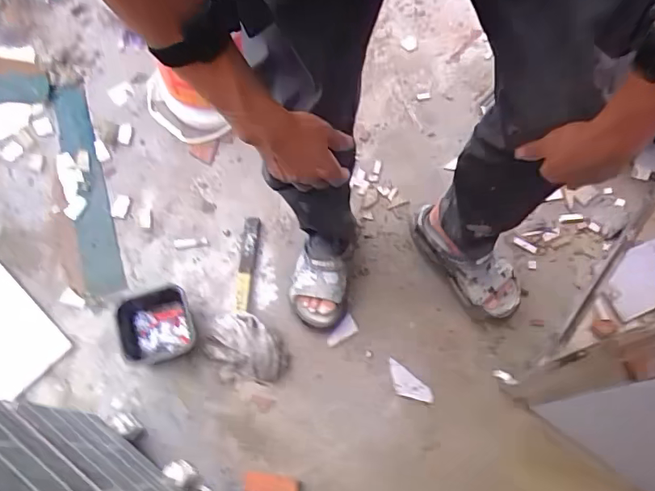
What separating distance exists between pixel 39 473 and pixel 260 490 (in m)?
0.46

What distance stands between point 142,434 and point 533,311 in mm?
909

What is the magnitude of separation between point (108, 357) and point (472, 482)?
81.9 centimetres

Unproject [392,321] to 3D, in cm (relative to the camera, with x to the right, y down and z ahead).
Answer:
(14.4, 17.5, 106.8)

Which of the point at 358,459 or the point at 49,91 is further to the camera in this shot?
the point at 49,91

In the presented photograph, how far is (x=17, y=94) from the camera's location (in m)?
1.25

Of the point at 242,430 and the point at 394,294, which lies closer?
the point at 242,430

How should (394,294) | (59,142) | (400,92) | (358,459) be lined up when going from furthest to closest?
(400,92), (59,142), (394,294), (358,459)

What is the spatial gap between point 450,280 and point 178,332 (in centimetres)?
61.6

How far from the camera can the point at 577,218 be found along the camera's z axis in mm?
1221

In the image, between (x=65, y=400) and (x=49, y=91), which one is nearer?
(x=65, y=400)

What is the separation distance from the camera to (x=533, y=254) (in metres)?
1.18

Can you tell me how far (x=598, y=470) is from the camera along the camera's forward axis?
99.9 cm

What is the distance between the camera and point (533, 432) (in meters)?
1.02

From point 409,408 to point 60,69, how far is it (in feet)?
4.01

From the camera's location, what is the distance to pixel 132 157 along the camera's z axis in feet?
3.98

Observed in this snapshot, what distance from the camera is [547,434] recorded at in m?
1.03

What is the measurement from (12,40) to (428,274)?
125.3 centimetres

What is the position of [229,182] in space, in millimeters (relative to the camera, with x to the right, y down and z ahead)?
(-246, -150, 1215)

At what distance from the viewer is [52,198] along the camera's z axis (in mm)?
1139

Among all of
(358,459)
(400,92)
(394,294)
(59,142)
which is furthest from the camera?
(400,92)

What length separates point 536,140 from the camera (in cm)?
61.5

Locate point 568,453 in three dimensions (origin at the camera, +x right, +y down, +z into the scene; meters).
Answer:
(0.515, 0.449, 1.012)
